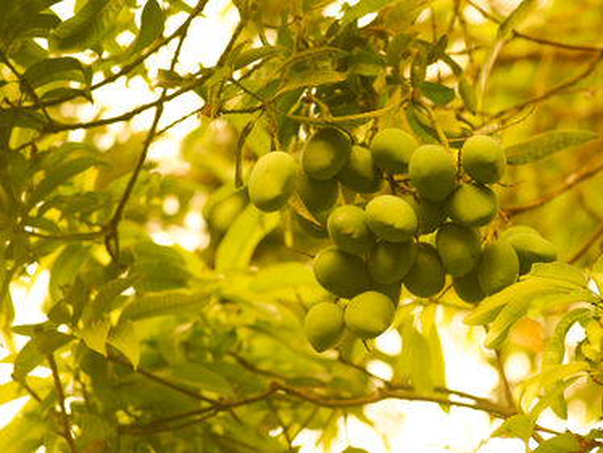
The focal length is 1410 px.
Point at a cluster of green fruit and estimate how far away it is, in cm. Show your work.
Location: (397, 224)
Endpoints: (252, 202), (552, 247)
Apparent span = √((552 - 252)² + (247 - 202)²) = 303 px
Actual span ≈ 36.5 cm
Depth = focal length × actual span / apparent span = 1410 × 36.5 / 303 = 169.9 cm
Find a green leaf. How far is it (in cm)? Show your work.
Location: (545, 145)
Endpoints: (507, 157), (594, 132)
Apparent span = √((594 - 507)² + (157 - 132)²) = 91 px
Actual span ≈ 11.8 cm
Depth = focal length × actual span / apparent span = 1410 × 11.8 / 91 = 182.8 cm
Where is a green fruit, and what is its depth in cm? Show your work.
Location: (273, 181)
Endpoints: (258, 208), (286, 153)
Apparent span = √((286 - 258)² + (208 - 153)²) = 62 px
Actual span ≈ 7.2 cm
Depth = focal length × actual span / apparent span = 1410 × 7.2 / 62 = 163.7 cm
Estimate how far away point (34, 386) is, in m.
2.154
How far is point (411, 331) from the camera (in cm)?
228.6
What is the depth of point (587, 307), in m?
1.690
